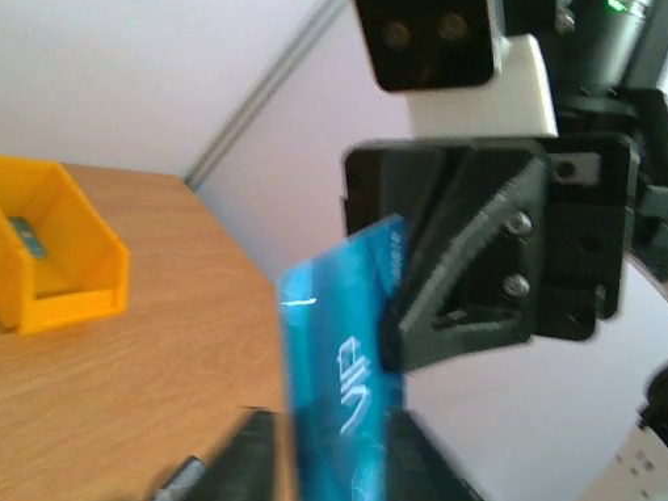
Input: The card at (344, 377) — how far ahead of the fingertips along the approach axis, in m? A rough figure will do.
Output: approx. 0.01 meters
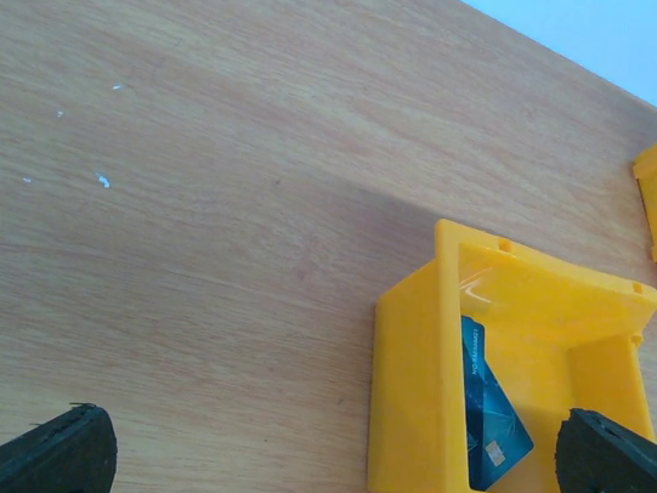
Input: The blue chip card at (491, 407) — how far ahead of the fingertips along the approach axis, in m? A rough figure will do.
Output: approx. 0.13 meters
